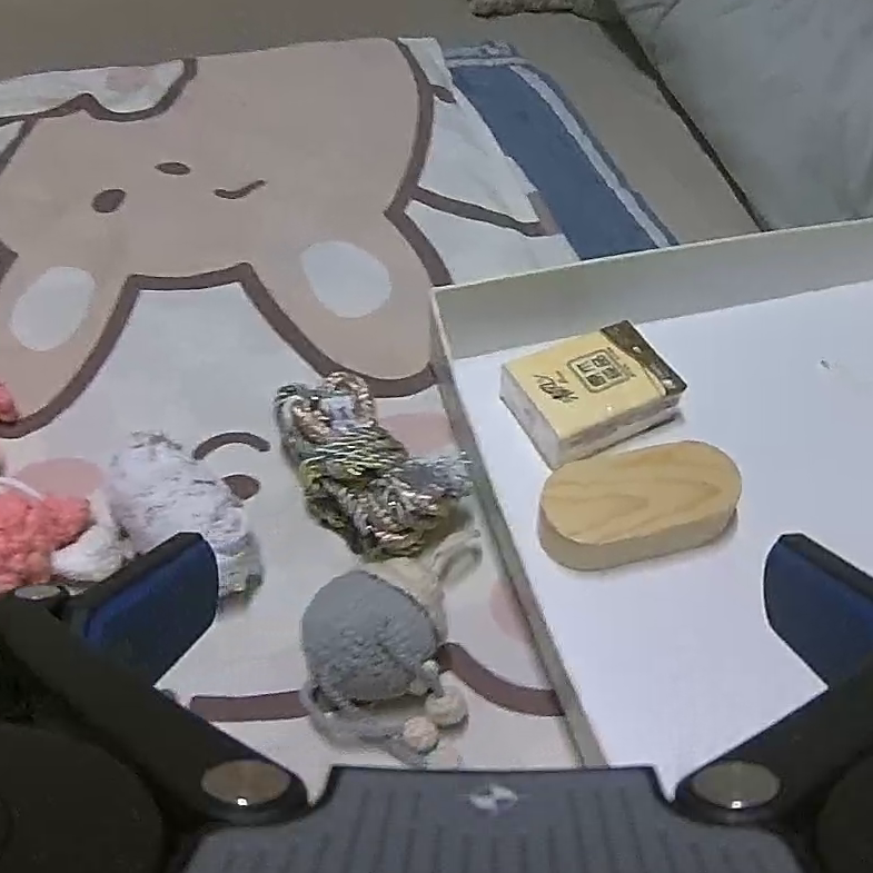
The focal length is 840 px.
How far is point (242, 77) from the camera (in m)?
0.579
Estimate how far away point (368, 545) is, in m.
0.346
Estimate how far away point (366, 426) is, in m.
0.363
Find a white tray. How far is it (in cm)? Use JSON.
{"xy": [872, 397], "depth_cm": 43.0}
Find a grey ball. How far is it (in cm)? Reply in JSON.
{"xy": [366, 633], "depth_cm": 28.0}
